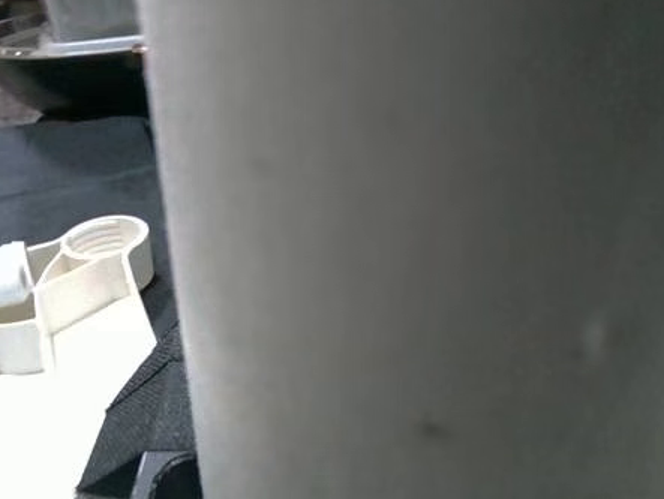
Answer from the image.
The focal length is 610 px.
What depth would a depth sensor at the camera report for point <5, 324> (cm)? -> 27.1 cm
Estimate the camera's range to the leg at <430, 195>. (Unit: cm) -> 4.8 cm
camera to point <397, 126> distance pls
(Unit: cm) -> 4.6 cm
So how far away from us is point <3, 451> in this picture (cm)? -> 24.7 cm
